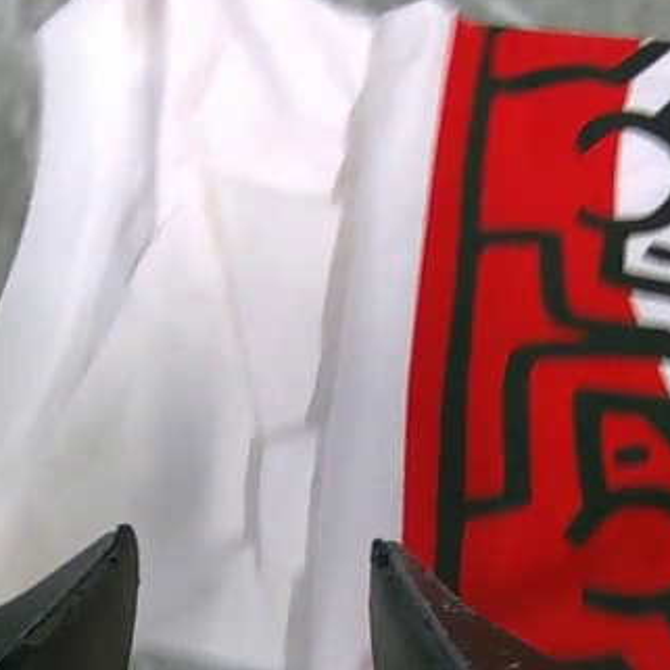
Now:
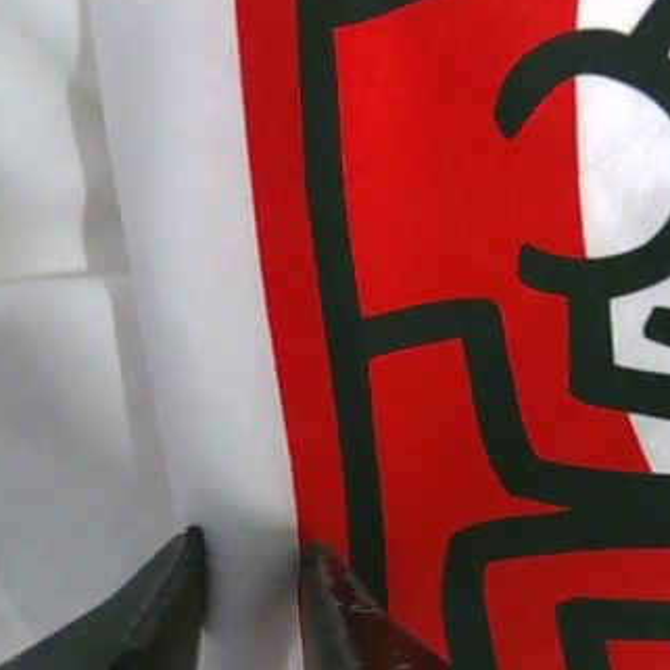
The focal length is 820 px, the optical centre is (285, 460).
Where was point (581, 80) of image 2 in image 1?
[623, 132]
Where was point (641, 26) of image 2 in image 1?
[661, 112]
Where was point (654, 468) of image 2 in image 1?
[639, 323]
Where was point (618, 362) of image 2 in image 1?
[627, 270]
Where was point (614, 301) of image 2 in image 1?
[629, 238]
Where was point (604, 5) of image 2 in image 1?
[640, 101]
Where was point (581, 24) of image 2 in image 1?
[626, 108]
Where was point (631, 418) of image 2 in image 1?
[629, 296]
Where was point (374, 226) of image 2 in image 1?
[498, 189]
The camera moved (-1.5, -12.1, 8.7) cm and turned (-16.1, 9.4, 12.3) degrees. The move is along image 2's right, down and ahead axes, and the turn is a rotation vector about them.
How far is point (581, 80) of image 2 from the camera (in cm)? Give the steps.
Same point in image 1: (623, 132)
Lens distortion: small
Without the rotation = (623, 132) rotated by (16.1, -9.4, -12.3) degrees = (408, -214)
Shift in y = -214 - 80 = -294 px
Pixels from centre = -214 - 460 = -674 px
Depth = (focal length × move down - pixels from centre × move ahead) / shift = (820 × (-12.1) - (-674) × 8.7) / (-294) = (-9922 - (-5863.8)) / (-294) = -4058.2 / (-294) = 13.8 cm
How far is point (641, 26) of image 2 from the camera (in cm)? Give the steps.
Same point in image 1: (661, 112)
Lens distortion: small
Without the rotation = (661, 112) rotated by (16.1, -9.4, -12.3) degrees = (446, -246)
Shift in y = -246 - 26 = -272 px
Pixels from centre = -246 - 460 = -706 px
Depth = (focal length × move down - pixels from centre × move ahead) / shift = (820 × (-12.1) - (-706) × 8.7) / (-272) = (-9922 - (-6142.2)) / (-272) = -3779.8 / (-272) = 13.9 cm
